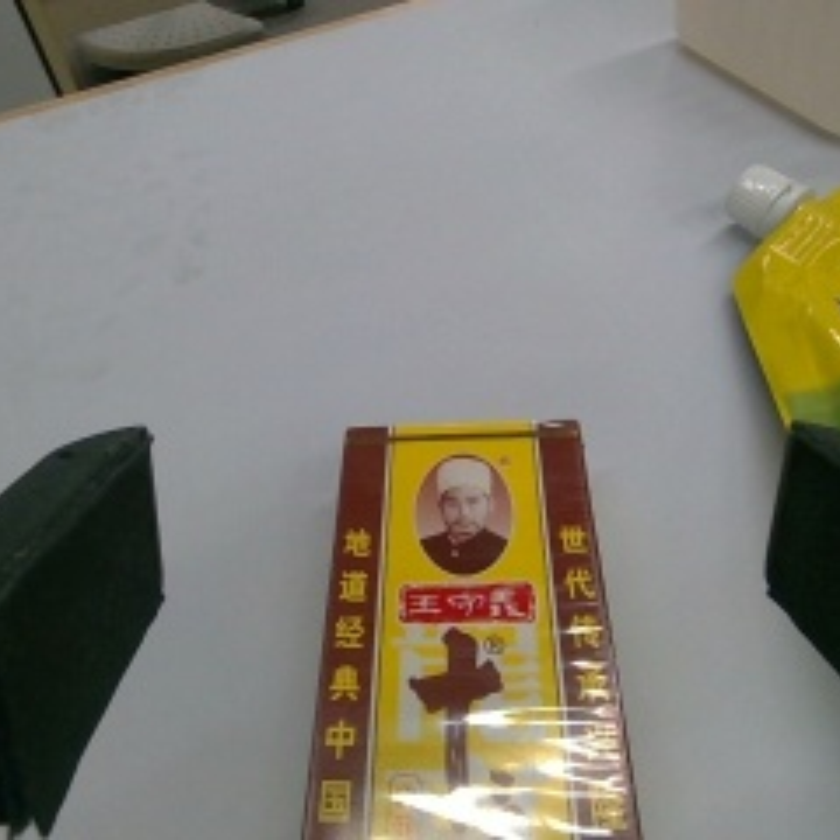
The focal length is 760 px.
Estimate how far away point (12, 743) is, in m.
0.07
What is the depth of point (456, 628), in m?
0.15
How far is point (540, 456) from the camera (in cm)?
18.0
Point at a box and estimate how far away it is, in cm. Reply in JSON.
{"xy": [470, 729], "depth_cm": 14.0}
